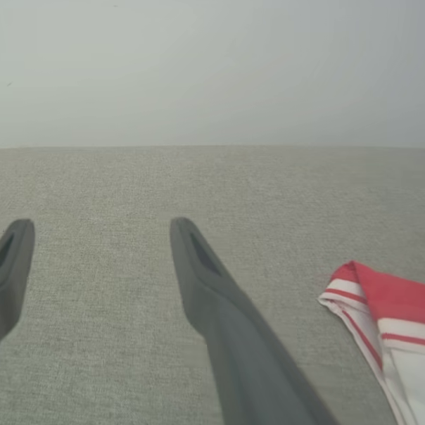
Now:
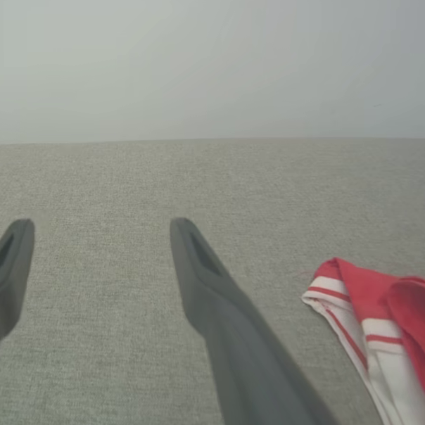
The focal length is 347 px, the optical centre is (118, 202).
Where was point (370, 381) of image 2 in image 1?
[384, 379]
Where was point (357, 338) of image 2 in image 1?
[373, 337]
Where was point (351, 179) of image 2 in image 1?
[370, 187]
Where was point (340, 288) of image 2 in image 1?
[357, 291]
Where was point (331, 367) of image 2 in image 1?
[346, 365]
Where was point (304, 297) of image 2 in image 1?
[320, 298]
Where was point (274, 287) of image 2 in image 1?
[291, 288]
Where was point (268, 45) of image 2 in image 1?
[288, 54]
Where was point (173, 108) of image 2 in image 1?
[192, 114]
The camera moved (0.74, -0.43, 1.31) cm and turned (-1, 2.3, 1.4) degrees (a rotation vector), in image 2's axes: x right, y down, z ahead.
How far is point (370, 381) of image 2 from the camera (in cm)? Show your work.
Match in image 1: (384, 379)
Lens distortion: too large to triangulate
Estimated depth ~ 17.8 cm
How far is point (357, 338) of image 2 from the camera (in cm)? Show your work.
Match in image 1: (373, 337)
Lens distortion: too large to triangulate
Estimated depth ~ 19.8 cm
